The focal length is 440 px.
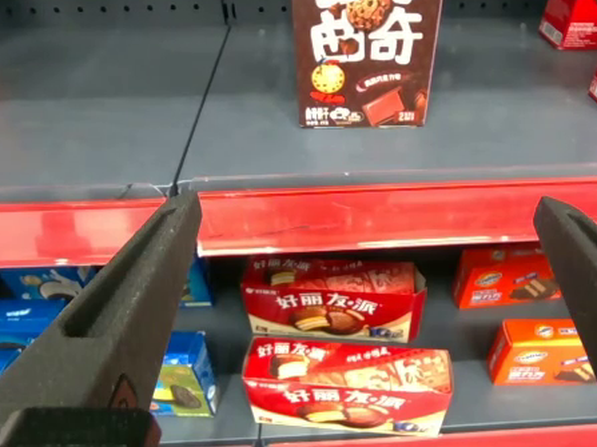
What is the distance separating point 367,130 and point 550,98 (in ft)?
0.521

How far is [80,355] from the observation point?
75 millimetres

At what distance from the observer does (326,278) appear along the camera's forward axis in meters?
0.612

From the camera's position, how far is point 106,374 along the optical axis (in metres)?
0.074

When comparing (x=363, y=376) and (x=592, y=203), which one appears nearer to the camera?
(x=592, y=203)

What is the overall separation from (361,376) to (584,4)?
443mm

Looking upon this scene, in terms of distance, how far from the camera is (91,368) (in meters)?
0.072

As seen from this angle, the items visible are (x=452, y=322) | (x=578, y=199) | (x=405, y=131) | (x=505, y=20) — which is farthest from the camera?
(x=452, y=322)

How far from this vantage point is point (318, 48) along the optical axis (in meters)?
0.281

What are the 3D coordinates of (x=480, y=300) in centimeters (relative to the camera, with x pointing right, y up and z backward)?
(28.8, -12.3, -67.3)

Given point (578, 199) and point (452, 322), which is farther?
point (452, 322)

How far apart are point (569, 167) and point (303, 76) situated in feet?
0.601

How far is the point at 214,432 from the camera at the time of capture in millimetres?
590

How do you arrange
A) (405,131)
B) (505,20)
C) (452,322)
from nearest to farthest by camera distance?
1. (405,131)
2. (505,20)
3. (452,322)

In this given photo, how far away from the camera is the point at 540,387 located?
58.1cm

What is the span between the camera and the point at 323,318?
0.634 m

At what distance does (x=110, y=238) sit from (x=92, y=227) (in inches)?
0.48

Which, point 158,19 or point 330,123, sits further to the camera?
point 158,19

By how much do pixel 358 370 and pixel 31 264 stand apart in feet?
1.155

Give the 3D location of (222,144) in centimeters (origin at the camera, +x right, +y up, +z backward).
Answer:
(-5.3, 5.5, -31.3)

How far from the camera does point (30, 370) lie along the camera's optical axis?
0.072 meters

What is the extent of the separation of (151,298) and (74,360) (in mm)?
21

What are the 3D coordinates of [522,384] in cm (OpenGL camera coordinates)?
(31.4, -22.7, -58.8)
